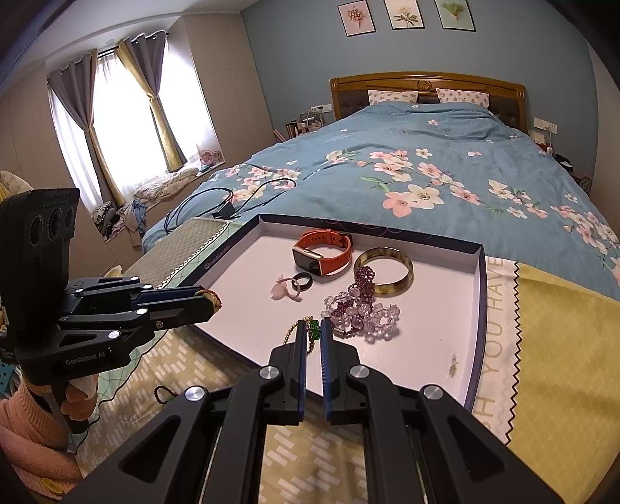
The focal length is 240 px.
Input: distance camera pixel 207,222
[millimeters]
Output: Depth: 444mm.
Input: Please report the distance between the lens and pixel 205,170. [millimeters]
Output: Roughly 2118mm from the viewpoint.
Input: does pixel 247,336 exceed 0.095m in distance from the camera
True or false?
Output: True
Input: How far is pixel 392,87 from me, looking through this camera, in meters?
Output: 1.524m.
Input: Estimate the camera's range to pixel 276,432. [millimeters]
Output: 144mm, roughly.
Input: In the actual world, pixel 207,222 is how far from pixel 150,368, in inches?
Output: 12.5in or so.
